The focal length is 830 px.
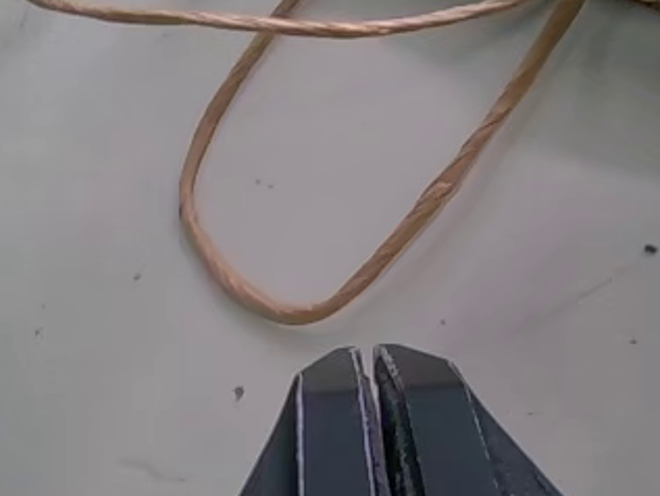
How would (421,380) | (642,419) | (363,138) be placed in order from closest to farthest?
(421,380)
(642,419)
(363,138)

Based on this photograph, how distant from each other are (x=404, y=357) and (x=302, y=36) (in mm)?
127

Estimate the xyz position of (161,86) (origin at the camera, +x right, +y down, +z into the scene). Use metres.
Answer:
(-0.044, -0.041, 0.213)

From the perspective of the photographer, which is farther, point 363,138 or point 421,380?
point 363,138

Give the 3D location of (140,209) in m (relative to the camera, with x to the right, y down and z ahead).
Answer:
(-0.046, -0.009, 0.197)

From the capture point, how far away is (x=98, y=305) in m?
0.189

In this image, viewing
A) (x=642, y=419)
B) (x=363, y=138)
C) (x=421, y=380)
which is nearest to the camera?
(x=421, y=380)

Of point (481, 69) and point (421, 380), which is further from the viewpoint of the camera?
point (481, 69)

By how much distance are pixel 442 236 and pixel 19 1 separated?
0.176 meters

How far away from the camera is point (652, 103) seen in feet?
0.490

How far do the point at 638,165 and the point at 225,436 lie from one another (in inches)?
3.56

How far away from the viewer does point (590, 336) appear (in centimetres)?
13.5

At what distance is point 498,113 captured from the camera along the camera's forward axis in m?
0.163

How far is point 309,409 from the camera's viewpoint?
0.078m

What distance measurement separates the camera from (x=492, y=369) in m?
0.141

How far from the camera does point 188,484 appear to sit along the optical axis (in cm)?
15.6

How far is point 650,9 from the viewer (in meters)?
0.158

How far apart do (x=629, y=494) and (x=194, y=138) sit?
126 millimetres

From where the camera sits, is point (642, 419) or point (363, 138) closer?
point (642, 419)

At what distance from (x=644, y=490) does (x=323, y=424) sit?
0.069 metres

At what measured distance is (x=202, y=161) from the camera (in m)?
0.195

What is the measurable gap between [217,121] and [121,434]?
0.077 m

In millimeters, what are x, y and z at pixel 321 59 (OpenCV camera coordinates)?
(-2, -43, 192)
